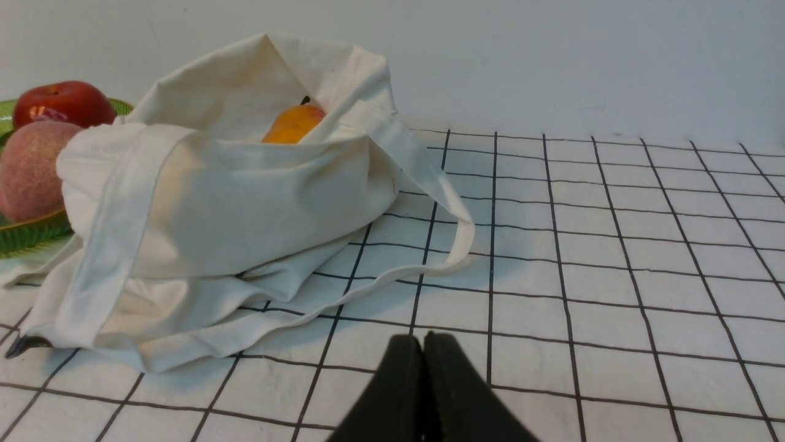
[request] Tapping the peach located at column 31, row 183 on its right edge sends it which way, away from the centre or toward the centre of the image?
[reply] away from the centre
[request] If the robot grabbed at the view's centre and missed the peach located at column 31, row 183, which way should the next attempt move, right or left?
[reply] left
